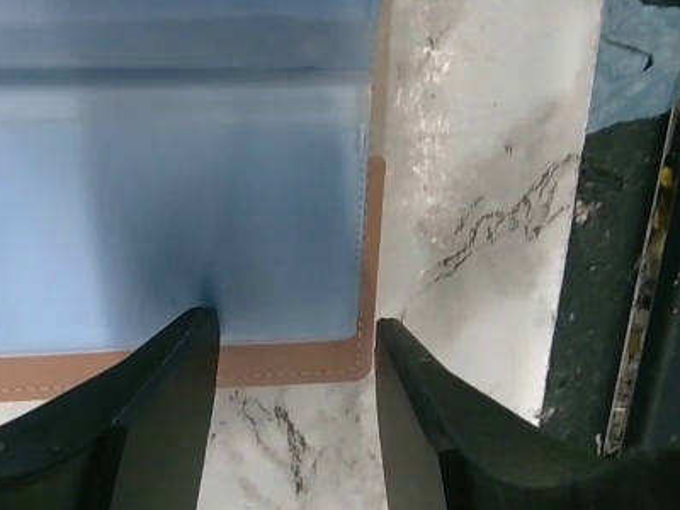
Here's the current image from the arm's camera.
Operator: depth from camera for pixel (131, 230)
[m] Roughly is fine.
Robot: 0.14 m
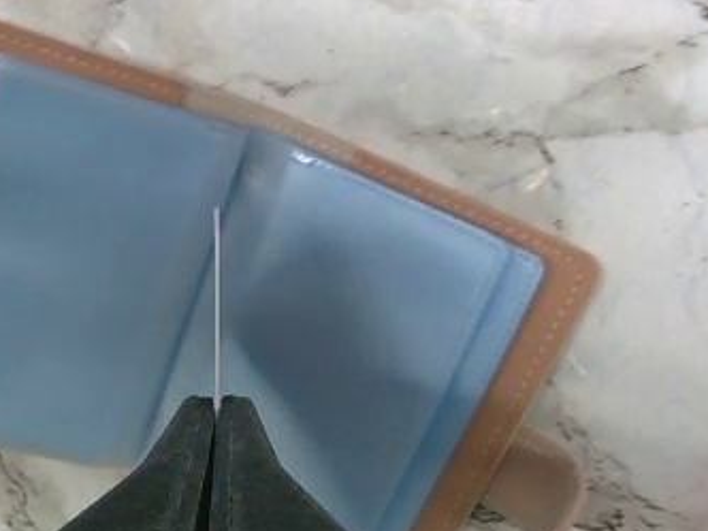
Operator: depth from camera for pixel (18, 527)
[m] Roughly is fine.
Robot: 0.25 m
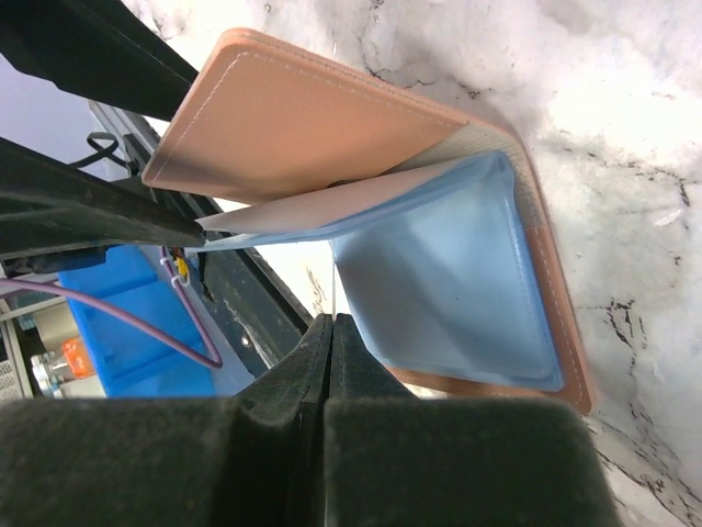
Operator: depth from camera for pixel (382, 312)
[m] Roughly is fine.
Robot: 0.17 m
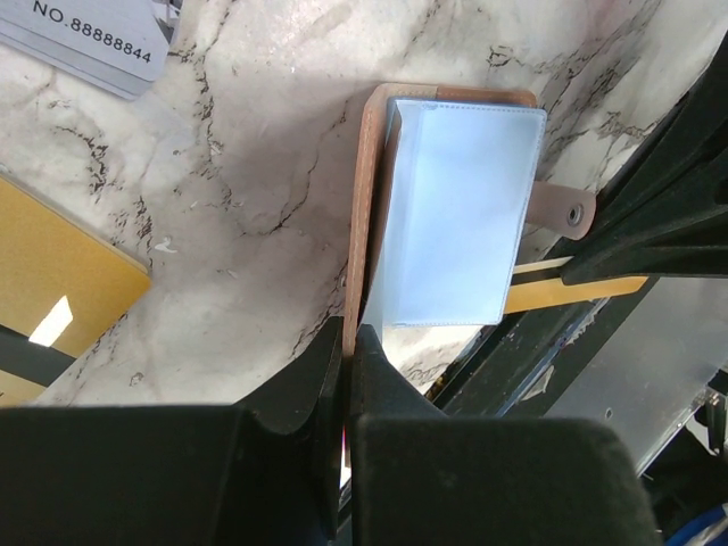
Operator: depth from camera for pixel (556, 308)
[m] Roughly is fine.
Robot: 0.30 m
